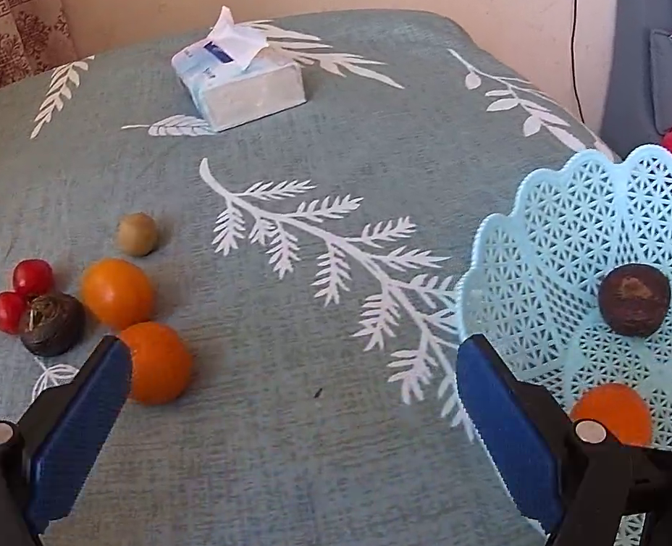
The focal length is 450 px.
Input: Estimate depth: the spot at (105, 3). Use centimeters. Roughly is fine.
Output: I'd say 89 cm.
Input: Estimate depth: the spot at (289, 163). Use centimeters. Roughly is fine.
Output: I'd say 32 cm.
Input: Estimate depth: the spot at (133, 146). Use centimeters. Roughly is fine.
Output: I'd say 35 cm.
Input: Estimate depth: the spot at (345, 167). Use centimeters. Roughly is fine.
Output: I'd say 31 cm.
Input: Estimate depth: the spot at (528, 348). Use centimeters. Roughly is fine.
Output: I'd say 19 cm.
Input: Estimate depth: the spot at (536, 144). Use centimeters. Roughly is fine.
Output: I'd say 30 cm.
